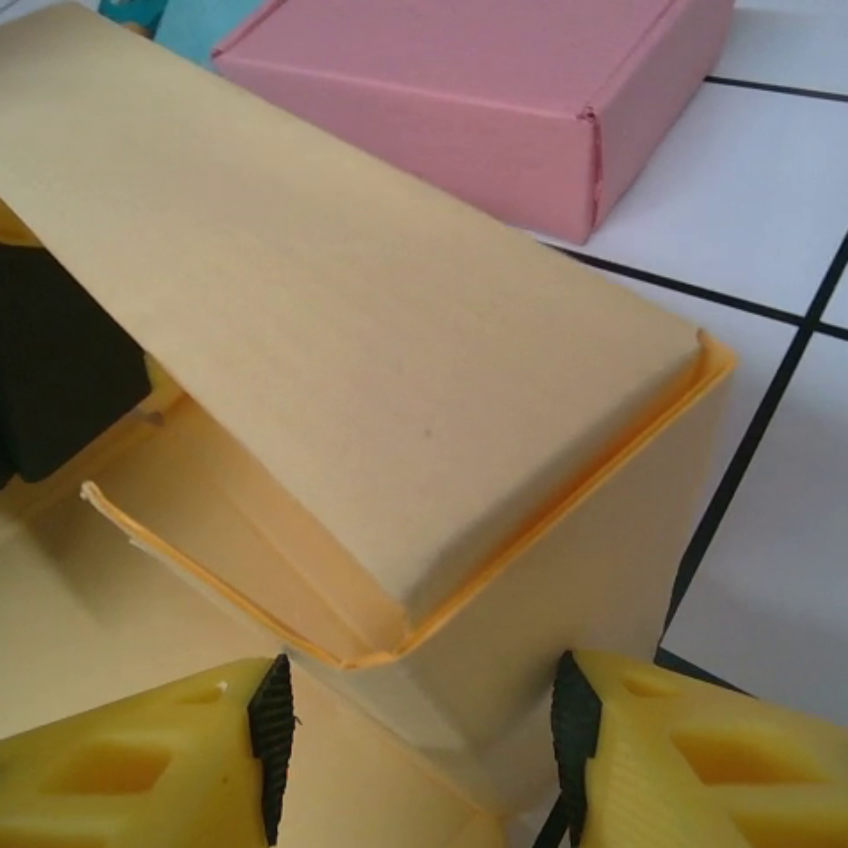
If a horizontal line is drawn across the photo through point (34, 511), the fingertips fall below it.
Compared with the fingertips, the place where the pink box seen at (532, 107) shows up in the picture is higher.
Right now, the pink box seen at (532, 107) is 164 mm from the gripper tips.
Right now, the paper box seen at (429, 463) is 44 mm from the gripper tips.
